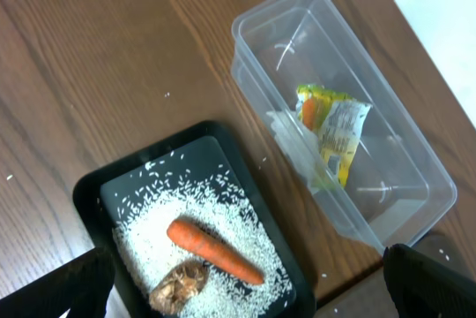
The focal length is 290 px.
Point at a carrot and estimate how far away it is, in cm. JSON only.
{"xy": [186, 234], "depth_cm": 33.2}
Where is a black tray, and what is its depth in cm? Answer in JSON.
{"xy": [100, 220], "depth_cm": 33.6}
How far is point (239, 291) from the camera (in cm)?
36.0
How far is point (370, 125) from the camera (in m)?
0.399
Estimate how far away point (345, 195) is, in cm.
31.4
